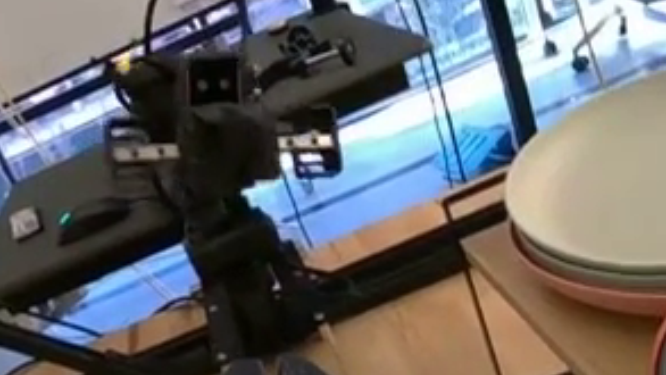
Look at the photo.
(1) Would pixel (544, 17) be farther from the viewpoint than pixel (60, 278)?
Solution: Yes
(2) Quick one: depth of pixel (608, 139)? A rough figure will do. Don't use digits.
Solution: Nineteen inches
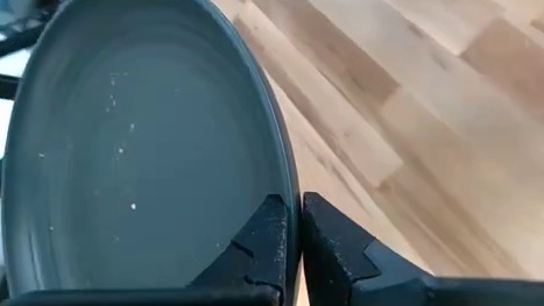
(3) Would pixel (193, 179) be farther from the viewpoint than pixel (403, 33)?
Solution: No
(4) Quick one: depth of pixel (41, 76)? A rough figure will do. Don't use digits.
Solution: Eight inches
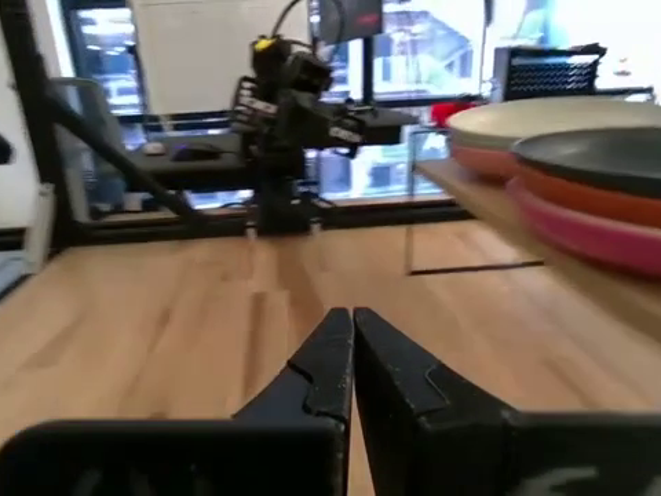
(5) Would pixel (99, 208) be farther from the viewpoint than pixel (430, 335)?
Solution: Yes
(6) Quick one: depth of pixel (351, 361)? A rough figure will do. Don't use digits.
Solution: Three inches
